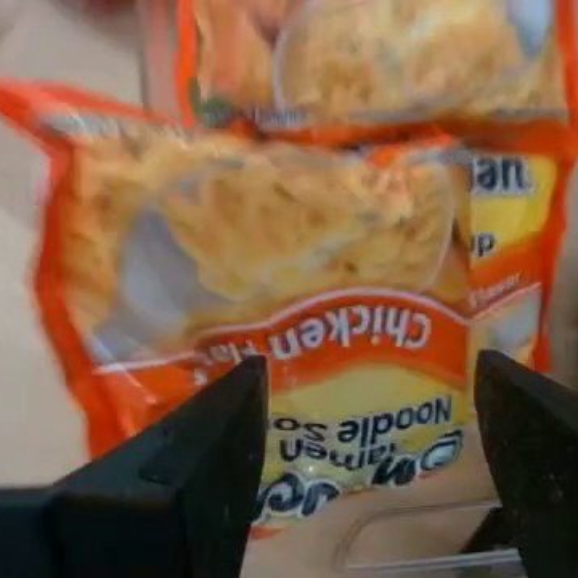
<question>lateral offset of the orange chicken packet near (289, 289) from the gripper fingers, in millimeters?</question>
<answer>19 left</answer>
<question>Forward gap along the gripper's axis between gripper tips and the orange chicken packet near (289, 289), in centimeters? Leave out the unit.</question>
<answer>3.5</answer>
